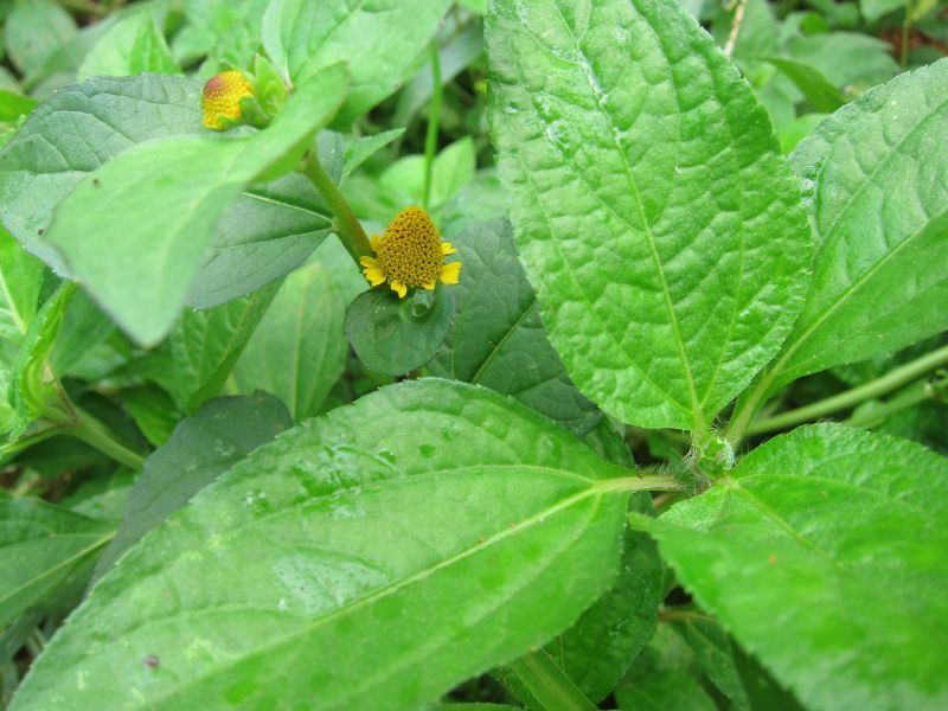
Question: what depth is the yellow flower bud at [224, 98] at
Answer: 4.4 in

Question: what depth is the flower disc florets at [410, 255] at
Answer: 5.0 in

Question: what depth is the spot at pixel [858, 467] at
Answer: 4.4 in

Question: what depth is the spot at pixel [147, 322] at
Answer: 3.4 in

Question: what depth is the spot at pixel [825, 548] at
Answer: 4.1 in

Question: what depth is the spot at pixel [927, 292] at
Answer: 4.6 in

